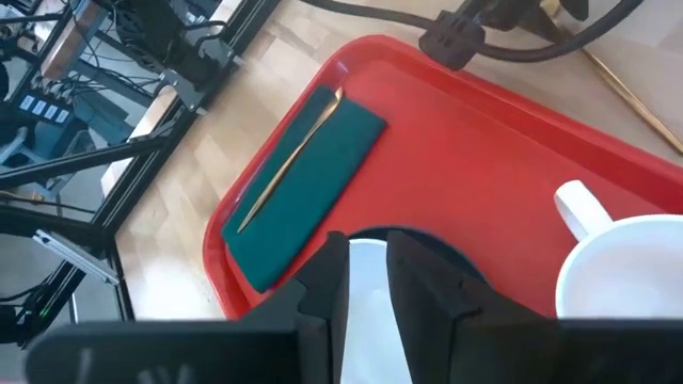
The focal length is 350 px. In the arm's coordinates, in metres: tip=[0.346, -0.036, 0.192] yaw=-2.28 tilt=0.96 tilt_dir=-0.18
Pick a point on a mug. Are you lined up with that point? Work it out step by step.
Mug: pixel (630, 271)
Where the gripper would land if lowered straight down: (510, 306)
Error right in the image ≈ 0.072 m
Error up in the image ≈ 0.007 m
Image right, in the arm's axes = (cos(yaw), sin(yaw)) = (cos(-2.28), sin(-2.28)) = (-0.651, -0.759)
Image up, in the arm's axes = (-sin(yaw), cos(yaw)) = (0.759, -0.651)
Move = error right · image right + error up · image up = 0.072 · (-0.651, -0.759) + 0.007 · (0.759, -0.651) = (-0.042, -0.059) m
Target = tip + move = (0.346, -0.036) + (-0.042, -0.059) = (0.304, -0.095) m
Distance to move = √((-0.042)² + (-0.059)²) = 0.072 m
Lined up (within 0.02 m)? 0.072 ≥ 0.02, so no
